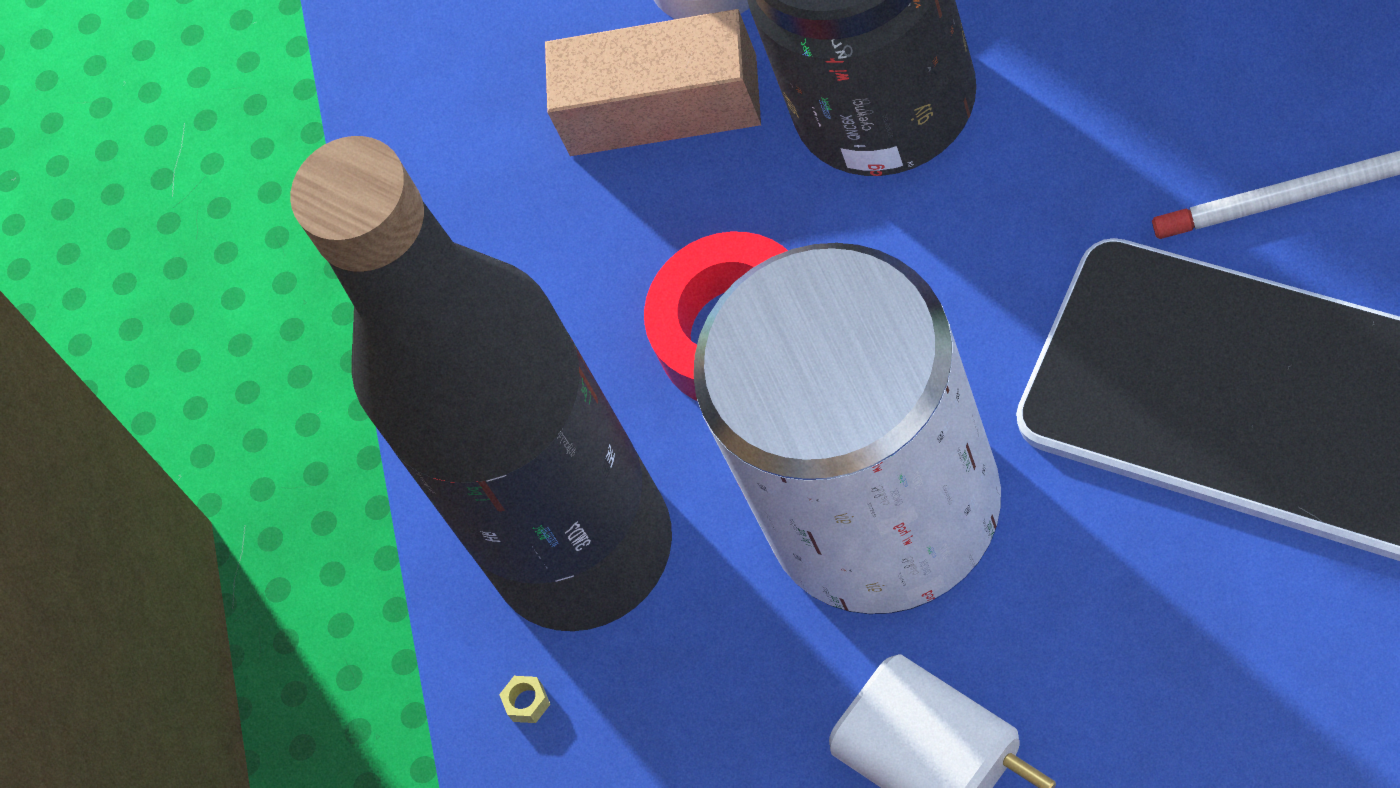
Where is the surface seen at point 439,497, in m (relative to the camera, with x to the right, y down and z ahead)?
(-0.075, 0.030, 0.887)

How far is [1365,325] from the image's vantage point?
94.5 centimetres

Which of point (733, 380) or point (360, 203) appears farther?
point (733, 380)

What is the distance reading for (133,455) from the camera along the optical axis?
1607 mm

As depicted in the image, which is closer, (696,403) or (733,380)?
(733,380)

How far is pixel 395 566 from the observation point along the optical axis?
5.508 feet

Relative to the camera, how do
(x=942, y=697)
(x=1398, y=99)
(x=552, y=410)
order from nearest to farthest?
(x=552, y=410) < (x=942, y=697) < (x=1398, y=99)

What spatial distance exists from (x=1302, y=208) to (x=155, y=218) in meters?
0.982

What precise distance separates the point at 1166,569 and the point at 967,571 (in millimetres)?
60

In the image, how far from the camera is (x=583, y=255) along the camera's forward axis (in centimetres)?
102.8

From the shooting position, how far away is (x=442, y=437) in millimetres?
845

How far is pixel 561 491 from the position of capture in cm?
88.9

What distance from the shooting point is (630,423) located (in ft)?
3.269

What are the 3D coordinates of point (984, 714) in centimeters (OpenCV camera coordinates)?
(8.4, 9.4, 91.1)

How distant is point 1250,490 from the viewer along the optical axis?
93.0 cm

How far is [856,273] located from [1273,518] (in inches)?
6.14

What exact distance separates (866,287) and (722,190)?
163mm
